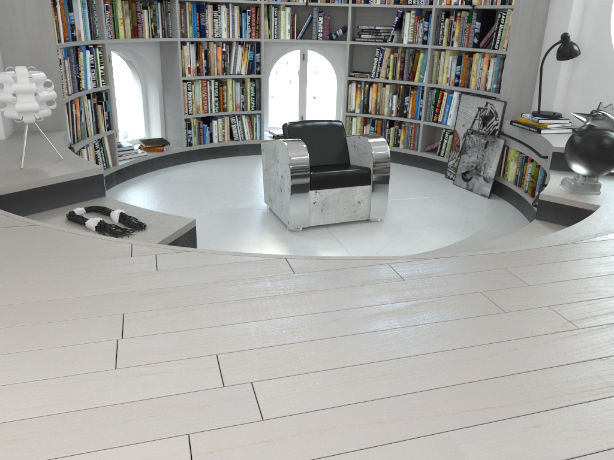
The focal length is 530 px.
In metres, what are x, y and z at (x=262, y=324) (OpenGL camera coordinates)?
(-0.12, -0.31, -1.50)

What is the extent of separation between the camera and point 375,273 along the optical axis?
1.82 m

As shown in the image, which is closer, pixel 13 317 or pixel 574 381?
pixel 574 381

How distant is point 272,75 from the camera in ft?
99.5

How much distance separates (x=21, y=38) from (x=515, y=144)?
393 centimetres

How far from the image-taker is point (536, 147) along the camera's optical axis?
14.0ft

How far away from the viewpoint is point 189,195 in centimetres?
471

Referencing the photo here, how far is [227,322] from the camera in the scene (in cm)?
150

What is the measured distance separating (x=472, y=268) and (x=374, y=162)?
7.29 ft

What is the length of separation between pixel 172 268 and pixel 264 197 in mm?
2673

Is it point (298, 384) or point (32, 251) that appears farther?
point (32, 251)

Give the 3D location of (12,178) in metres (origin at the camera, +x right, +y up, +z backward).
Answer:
(-1.51, 0.18, -2.72)

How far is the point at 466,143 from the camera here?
513 centimetres

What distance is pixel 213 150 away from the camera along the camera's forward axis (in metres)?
5.89

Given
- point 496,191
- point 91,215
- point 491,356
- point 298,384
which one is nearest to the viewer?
point 298,384

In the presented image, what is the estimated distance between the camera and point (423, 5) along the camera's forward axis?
5.32 m

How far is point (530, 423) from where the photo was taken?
3.79ft

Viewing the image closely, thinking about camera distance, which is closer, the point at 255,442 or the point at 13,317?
the point at 255,442

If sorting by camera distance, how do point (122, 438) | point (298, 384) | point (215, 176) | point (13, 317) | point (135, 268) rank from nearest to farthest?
point (122, 438) → point (298, 384) → point (13, 317) → point (135, 268) → point (215, 176)

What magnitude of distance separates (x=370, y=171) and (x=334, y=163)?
1.31 ft

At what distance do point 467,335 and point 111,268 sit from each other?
1.16 m

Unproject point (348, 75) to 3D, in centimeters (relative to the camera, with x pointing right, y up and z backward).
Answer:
(46, 154, -591)

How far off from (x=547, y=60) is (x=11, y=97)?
166 inches
